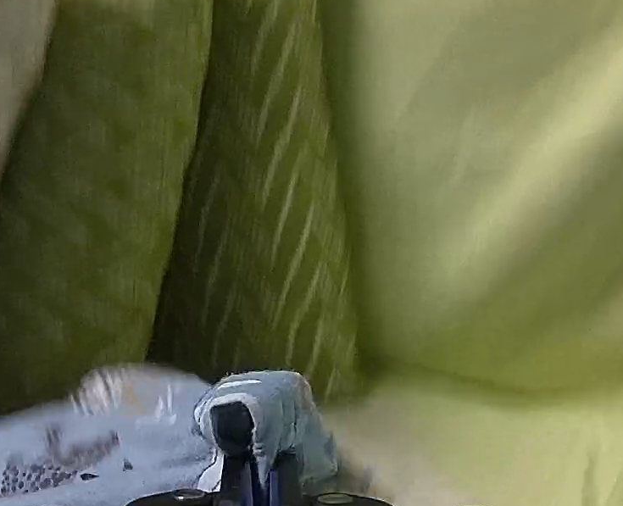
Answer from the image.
> Distance between pixel (570, 353) and pixel (7, 67) please
(Unit: centimeters) Leave out the unit.
38.4
> Depth estimate for pixel (7, 67), please. (Unit: centimeters) Leave out the unit.
29.6
> Find the depth of pixel (435, 208). (Unit: centimeters) Leave out the unit.
42.0
> Estimate depth: pixel (570, 353). (Unit: centimeters) Leave out the unit.
40.1
